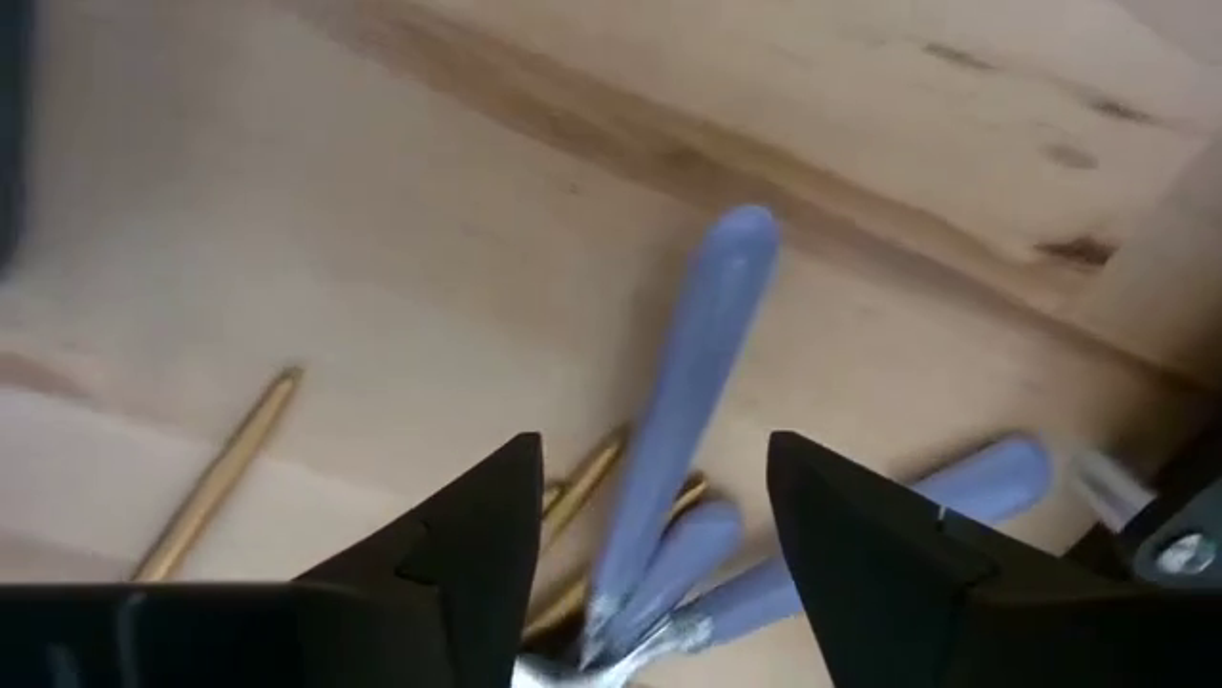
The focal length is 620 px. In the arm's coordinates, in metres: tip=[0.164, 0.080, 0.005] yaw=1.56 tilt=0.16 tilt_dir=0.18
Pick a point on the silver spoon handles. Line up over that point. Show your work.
Silver spoon handles: at (650, 516)
Going straight down, the gripper lands at: (658, 408)
Offset right in the picture ≈ -0.001 m
Offset up in the picture ≈ -0.026 m
Picture right, in the arm's axes = (cos(yaw), sin(yaw)) = (cos(1.56), sin(1.56)) = (0.011, 1.000)
Picture up, in the arm's axes = (-sin(yaw), cos(yaw)) = (-1.000, 0.011)
Move = offset right × picture right + offset up × picture up = -0.001 × (0.011, 1.000) + (-0.026) × (-1.000, 0.011) = (0.026, -0.001) m
Target = tip + move = (0.164, 0.080) + (0.026, -0.001) = (0.190, 0.079) m
Distance to move = √(0.026² + (-0.001)²) = 0.026 m
Lined up to begin with (within 0.02 m)? 0.026 ≥ 0.02, so no
